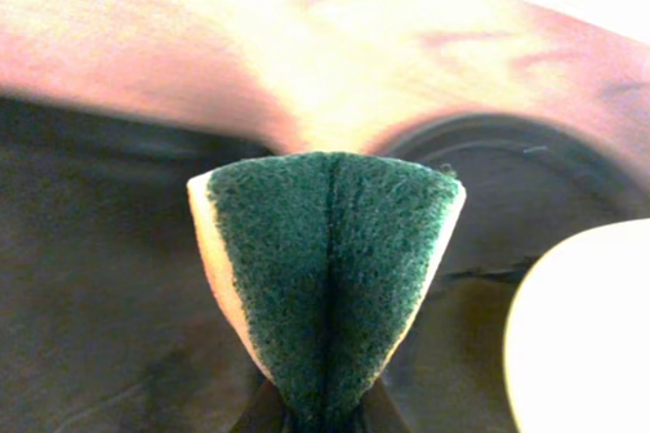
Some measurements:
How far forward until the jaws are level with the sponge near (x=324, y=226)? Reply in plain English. Along where the gripper points, the separation between its tips and the sponge near (x=324, y=226) is 0.2 inches.
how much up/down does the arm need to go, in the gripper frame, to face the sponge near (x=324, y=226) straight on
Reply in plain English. Aligning the fingers with the sponge near (x=324, y=226), as seen in the wrist camera, takes a vertical move of 1.4 inches up.
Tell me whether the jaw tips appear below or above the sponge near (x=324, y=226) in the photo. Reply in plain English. The jaw tips appear below the sponge near (x=324, y=226) in the photo.
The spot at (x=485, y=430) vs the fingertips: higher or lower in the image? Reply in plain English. In the image, the spot at (x=485, y=430) appears lower than the fingertips.
